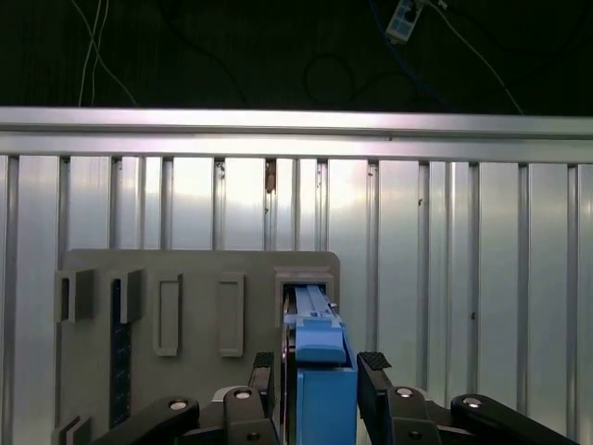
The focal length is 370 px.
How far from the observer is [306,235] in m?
0.283

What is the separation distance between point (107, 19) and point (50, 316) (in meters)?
1.156

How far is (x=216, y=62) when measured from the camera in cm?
110.9

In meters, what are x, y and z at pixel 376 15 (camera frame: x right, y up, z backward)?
(0.251, 0.645, -1.113)

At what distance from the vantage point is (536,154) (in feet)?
0.933

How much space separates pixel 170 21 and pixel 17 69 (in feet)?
1.603

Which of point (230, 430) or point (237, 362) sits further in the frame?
point (237, 362)

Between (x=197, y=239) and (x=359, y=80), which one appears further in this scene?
(x=359, y=80)

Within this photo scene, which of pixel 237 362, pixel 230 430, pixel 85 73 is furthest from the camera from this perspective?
pixel 85 73

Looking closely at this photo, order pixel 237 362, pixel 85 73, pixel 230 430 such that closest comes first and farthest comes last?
pixel 230 430 < pixel 237 362 < pixel 85 73

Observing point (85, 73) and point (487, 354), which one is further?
point (85, 73)

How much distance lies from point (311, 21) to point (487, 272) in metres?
1.061

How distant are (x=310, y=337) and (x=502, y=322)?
223 millimetres

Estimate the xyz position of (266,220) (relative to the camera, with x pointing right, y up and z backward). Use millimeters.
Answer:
(-22, 5, -285)

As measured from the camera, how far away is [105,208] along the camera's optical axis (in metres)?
0.282

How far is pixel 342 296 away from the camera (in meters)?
0.282

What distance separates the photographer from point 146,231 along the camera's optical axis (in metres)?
0.281

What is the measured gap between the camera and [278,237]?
0.926 feet

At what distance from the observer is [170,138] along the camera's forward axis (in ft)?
0.932

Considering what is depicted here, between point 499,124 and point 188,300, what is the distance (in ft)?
0.896

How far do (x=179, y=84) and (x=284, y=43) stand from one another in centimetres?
34.4

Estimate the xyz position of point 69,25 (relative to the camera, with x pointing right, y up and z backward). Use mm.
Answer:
(-686, 614, -1111)

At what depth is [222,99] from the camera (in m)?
1.109
